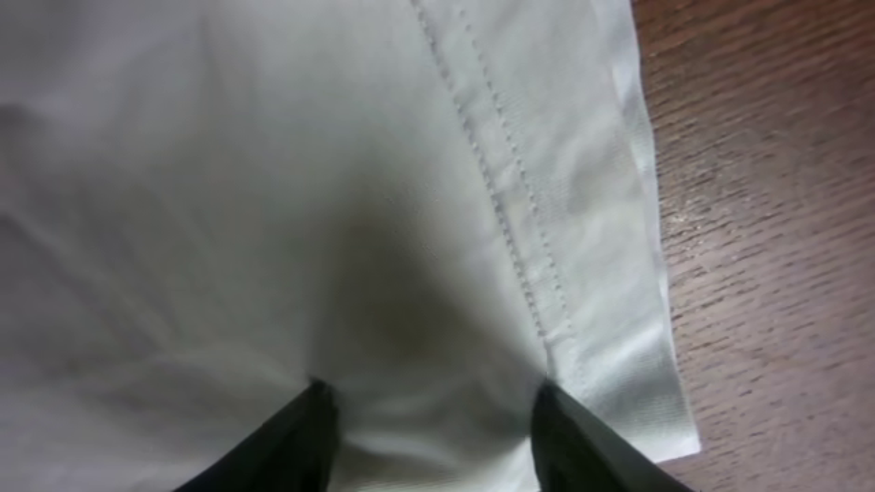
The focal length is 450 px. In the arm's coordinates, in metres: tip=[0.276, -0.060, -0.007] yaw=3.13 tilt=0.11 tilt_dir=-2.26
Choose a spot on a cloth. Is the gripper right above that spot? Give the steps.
Cloth: at (330, 183)
Where the gripper would land: (431, 398)
Error right in the image ≈ -0.020 m
Error up in the image ≈ 0.048 m
Image right, in the arm's axes = (cos(yaw), sin(yaw)) = (cos(3.13), sin(3.13)) = (-1.000, 0.012)
Image up, in the arm's axes = (-sin(yaw), cos(yaw)) = (-0.012, -1.000)
Move = error right × image right + error up × image up = -0.020 × (-1.000, 0.012) + 0.048 × (-0.012, -1.000) = (0.019, -0.048) m
New position = tip + move = (0.276, -0.060) + (0.019, -0.048) = (0.295, -0.108) m
Distance to move = √(0.019² + (-0.048)²) = 0.052 m
Lined up (within 0.02 m)? 0.052 ≥ 0.02, so no
